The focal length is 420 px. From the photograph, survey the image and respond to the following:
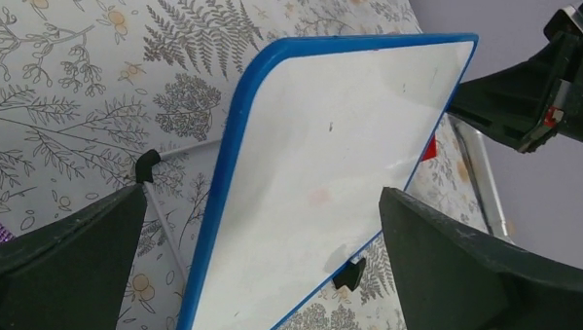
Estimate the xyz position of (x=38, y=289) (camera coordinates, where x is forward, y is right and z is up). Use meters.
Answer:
(0.079, -0.049, -0.024)

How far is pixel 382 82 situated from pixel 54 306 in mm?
180

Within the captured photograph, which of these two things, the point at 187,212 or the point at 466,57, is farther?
the point at 466,57

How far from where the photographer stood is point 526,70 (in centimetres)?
38.6

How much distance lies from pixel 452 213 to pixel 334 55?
0.547 metres

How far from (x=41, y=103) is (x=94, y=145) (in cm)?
4.0

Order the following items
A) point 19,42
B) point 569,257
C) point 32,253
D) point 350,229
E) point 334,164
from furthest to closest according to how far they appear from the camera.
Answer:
point 569,257
point 350,229
point 19,42
point 334,164
point 32,253

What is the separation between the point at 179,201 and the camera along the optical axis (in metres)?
0.296

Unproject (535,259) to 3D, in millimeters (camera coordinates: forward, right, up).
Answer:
(89, 50, -19)

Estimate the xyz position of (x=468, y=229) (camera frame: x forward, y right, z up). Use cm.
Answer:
(10.8, 4.4, -1.6)

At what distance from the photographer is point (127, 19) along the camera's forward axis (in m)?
0.310

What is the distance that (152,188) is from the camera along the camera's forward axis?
0.927 feet

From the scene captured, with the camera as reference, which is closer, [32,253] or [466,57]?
[32,253]

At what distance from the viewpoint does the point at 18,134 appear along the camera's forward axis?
0.228m

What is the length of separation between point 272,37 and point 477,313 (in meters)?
0.403

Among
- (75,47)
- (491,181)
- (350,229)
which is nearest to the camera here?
(75,47)

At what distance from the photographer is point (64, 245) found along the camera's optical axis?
8.9cm

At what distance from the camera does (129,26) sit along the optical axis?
31.0 cm

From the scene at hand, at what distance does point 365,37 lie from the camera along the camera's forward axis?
177 mm

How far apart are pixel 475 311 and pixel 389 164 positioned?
9.28 inches

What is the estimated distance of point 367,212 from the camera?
33.8 cm

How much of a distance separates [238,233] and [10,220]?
13.3 cm

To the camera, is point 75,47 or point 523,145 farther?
point 523,145
